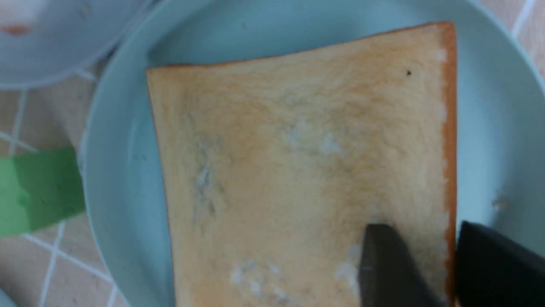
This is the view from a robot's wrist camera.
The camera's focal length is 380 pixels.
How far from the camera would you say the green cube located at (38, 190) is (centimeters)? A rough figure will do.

17

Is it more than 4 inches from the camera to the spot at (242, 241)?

Yes.

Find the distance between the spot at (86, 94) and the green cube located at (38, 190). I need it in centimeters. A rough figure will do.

5

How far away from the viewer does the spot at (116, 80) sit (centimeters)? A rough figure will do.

17

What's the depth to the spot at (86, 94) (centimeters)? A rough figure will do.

19

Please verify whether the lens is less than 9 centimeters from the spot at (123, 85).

No.

